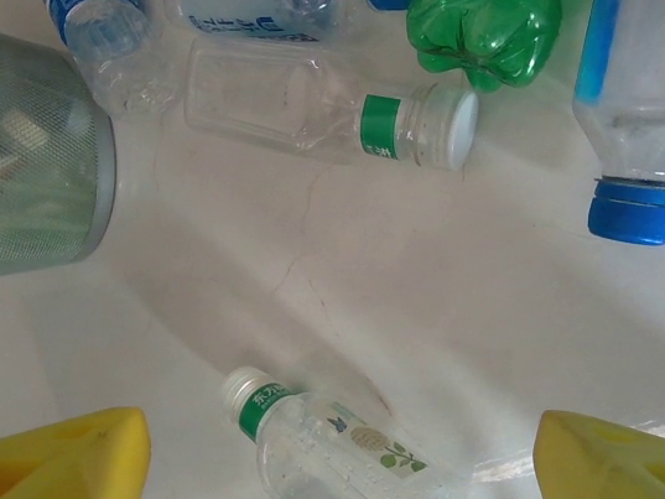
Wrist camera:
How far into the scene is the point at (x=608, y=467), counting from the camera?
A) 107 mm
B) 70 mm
B
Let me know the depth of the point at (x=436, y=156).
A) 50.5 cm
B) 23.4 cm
B
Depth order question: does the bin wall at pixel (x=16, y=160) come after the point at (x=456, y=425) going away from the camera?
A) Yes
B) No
A
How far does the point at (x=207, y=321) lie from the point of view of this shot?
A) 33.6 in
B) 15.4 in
B
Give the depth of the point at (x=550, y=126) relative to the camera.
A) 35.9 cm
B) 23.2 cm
B
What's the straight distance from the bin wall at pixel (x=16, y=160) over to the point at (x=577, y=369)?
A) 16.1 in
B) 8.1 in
A
